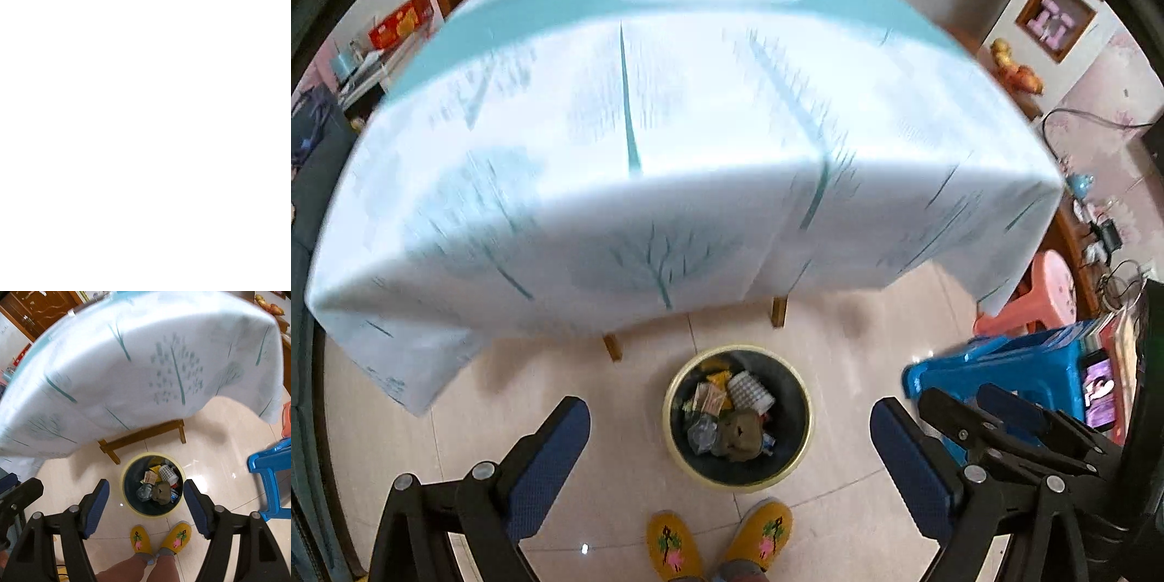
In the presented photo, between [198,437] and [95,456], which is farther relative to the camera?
[95,456]

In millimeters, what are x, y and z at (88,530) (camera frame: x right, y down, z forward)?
(-34, 54, 61)

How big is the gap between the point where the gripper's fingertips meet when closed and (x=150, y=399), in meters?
0.120

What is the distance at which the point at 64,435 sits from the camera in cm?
22.3

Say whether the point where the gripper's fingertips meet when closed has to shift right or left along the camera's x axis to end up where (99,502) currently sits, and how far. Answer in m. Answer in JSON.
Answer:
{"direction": "left", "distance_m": 0.036}

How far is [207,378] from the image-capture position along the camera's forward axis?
177mm

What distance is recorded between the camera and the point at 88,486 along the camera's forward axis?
784 millimetres

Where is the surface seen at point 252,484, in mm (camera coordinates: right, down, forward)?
(573, 245, 535)

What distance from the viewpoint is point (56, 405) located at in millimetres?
151

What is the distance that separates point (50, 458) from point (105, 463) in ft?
1.688

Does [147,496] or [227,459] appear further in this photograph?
[227,459]

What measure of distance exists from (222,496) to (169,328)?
2.365 ft

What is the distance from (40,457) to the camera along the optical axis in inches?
10.97

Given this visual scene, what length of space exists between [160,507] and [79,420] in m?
0.493

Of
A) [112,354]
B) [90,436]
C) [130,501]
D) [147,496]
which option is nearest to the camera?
[112,354]

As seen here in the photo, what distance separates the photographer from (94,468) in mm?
809

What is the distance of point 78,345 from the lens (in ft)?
0.369

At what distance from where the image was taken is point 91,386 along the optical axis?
14.4cm

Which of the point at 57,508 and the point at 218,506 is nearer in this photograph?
the point at 218,506

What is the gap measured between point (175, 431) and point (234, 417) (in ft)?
1.220

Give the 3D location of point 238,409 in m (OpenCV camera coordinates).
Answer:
(0.562, -0.170, 0.680)

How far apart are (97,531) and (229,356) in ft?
3.203

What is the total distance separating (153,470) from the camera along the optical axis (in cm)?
63.8

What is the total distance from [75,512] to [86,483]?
84.2cm

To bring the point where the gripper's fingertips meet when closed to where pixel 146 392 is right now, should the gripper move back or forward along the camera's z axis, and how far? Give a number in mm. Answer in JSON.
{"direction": "forward", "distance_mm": 52}

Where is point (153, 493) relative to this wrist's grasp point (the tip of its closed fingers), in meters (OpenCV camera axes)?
(0.032, 0.193, 0.419)

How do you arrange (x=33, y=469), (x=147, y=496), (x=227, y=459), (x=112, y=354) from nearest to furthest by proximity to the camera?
(x=112, y=354) < (x=147, y=496) < (x=227, y=459) < (x=33, y=469)
